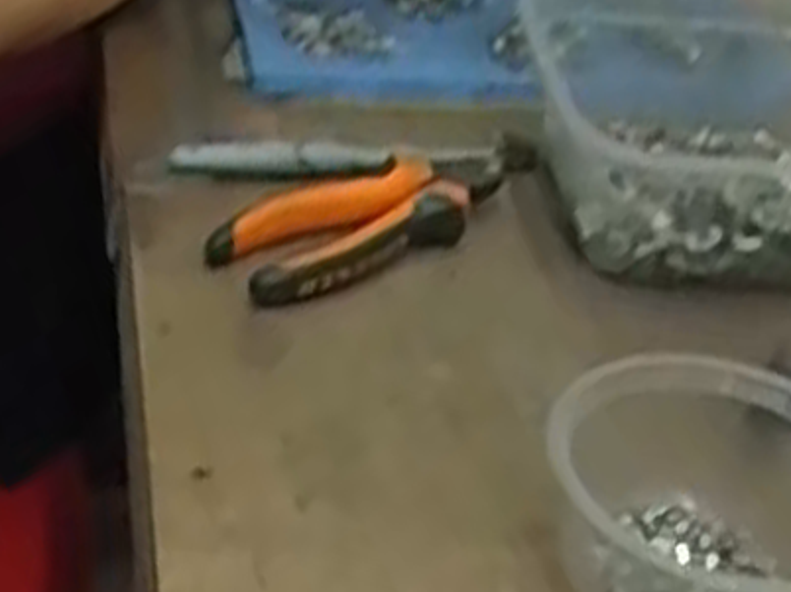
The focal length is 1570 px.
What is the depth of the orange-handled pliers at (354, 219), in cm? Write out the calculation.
Edge pixels: (211, 268), (536, 151)
Real size across the line of sight ≈ 15.6 cm
Size in the image = √((536 − 211)² + (268 − 151)²) = 345 px
Depth = focal length × real size ÷ size in the image = 1570 × 15.6 ÷ 345 = 71.0 cm
